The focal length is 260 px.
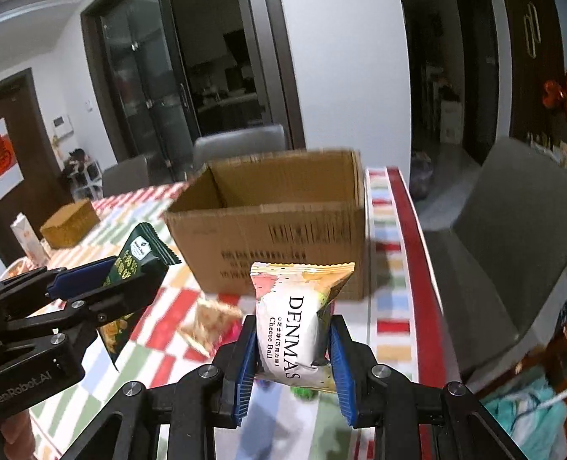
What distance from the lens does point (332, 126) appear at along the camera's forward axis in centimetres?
132.1

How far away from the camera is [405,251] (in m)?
0.37

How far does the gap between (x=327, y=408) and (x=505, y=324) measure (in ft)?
1.78

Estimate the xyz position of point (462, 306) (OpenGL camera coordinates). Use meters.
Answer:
(0.448, -0.182, -0.518)

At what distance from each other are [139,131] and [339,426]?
219.4cm

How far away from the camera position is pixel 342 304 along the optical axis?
12.50 inches

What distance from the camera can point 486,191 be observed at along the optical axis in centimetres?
55.0

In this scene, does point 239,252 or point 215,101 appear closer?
point 239,252

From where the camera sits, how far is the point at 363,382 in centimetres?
6.7

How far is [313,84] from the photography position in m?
1.20

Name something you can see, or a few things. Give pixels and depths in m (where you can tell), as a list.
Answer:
- carton (27, 236)
- small snack packet (210, 325): 0.288 m
- smaller brown box (69, 223)
- green packet (138, 257): 0.132 m

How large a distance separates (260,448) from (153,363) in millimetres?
183

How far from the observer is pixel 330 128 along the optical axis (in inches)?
52.35

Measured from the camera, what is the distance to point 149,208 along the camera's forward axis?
2.336 ft

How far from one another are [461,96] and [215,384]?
3696 mm

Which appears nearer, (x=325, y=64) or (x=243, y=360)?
(x=243, y=360)

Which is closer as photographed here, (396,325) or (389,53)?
(396,325)

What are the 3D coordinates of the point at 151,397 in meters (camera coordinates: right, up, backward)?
(-0.043, -0.052, -0.062)
